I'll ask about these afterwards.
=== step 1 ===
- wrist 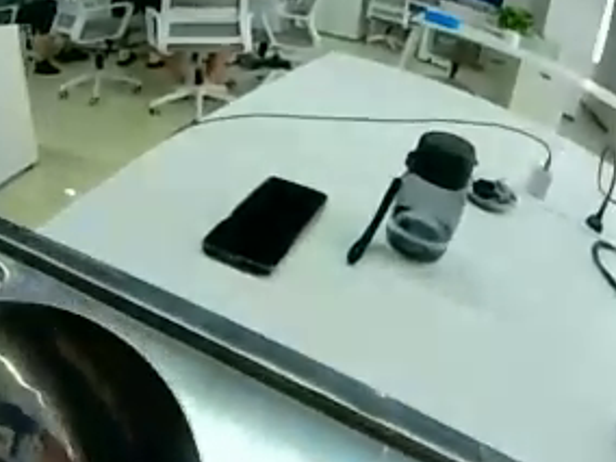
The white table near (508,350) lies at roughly 41.0 centimetres from the camera.
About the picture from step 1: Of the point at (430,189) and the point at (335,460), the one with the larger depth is the point at (430,189).
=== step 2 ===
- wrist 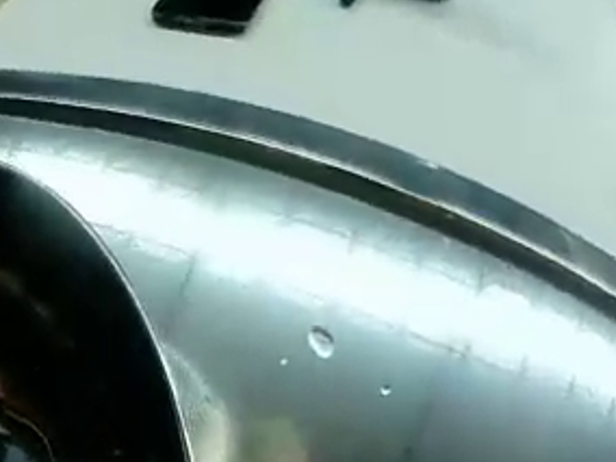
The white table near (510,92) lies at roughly 31.9 centimetres from the camera.
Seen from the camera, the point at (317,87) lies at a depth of 29.3 centimetres.
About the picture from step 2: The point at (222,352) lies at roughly 16.8 centimetres from the camera.
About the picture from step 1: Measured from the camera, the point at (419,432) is 25.3 centimetres away.
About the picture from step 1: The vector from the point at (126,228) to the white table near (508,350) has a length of 39.9 centimetres.
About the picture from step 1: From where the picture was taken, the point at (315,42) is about 298.5 centimetres away.
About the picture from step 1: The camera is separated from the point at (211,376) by 26.7 centimetres.
